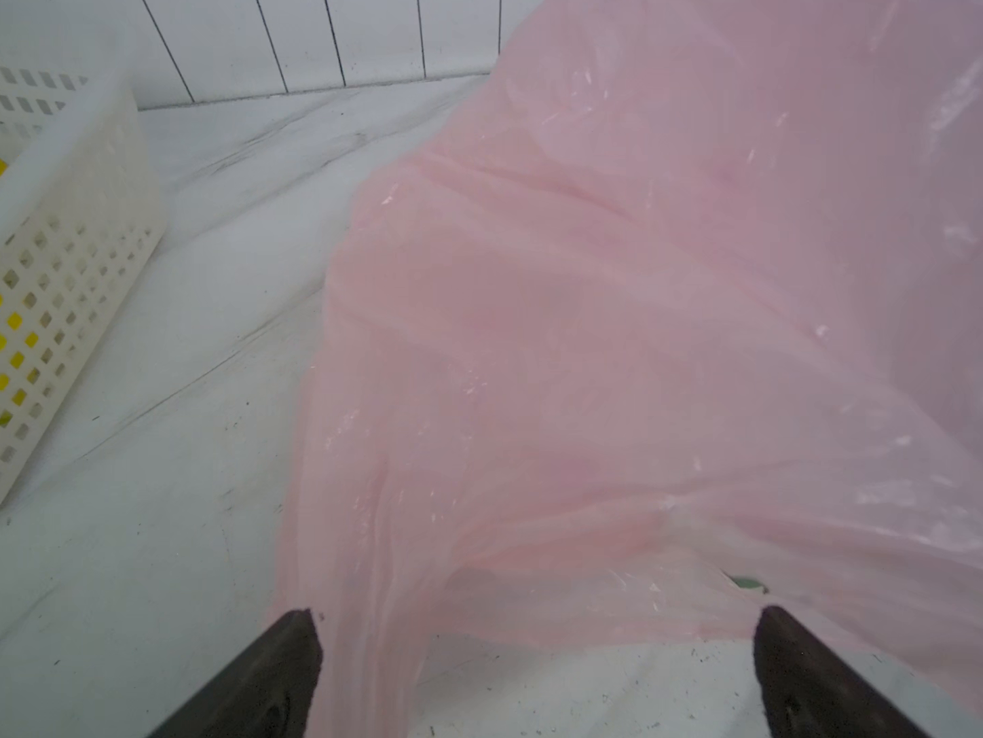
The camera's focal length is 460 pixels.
the white basket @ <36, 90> offset from the gripper tips along pointing direction: 253 millimetres
lateral gap from the gripper to the white basket: left by 289 millimetres
the white basket up/down from approach axis (gripper frame): up by 104 millimetres
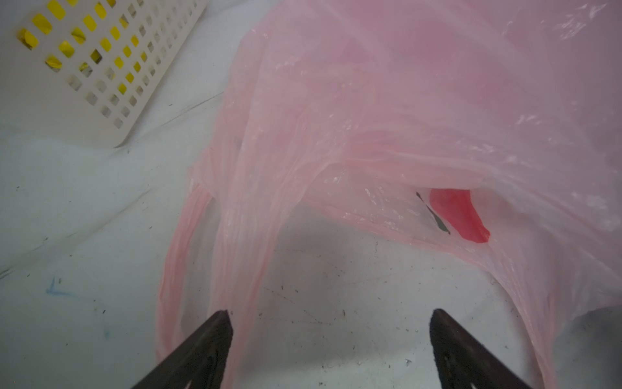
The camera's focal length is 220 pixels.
the white basket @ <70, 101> offset from the gripper tips along pointing direction: 90 millimetres
lateral gap from the gripper to the white basket: left by 163 millimetres
the white basket up/down from approach axis (gripper frame): up by 75 millimetres
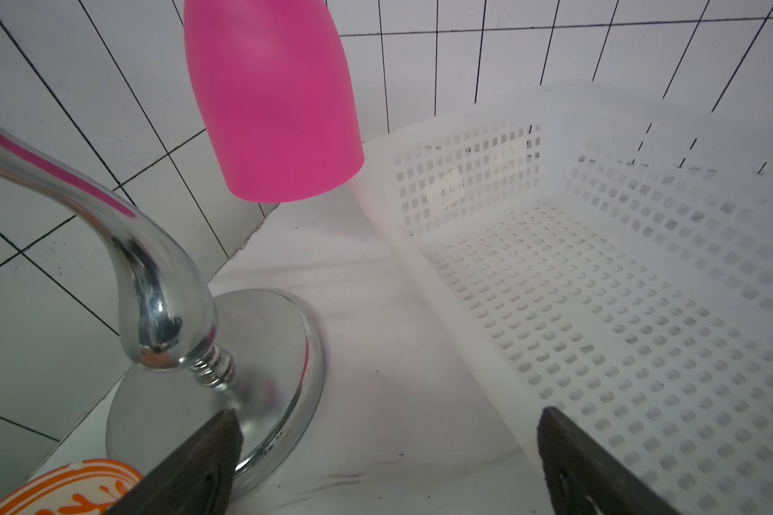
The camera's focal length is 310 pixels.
the pink handle @ <269, 73> offset from the gripper tips along pointing direction: 88 millimetres
lateral gap from the gripper to the white perforated basket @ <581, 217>: right by 203 millimetres
the pink handle @ <269, 73> up/down from approach axis (gripper frame): up by 92 millimetres
